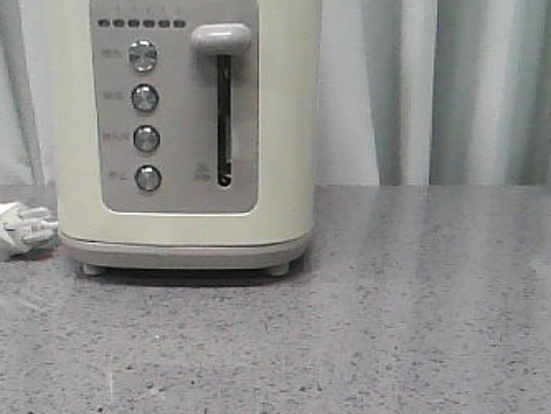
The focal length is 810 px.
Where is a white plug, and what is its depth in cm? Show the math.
Location: (12, 228)
Endpoints: (12, 201), (22, 253)
Size in pixels = √((22 - 12)² + (253 - 201)²) = 53 px
True size ≈ 3.2 cm
Distance = focal length × true size / size in pixels = 810 × 3.2 / 53 = 48.9 cm
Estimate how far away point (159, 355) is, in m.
0.373
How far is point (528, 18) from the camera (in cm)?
65.7
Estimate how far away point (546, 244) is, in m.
0.530
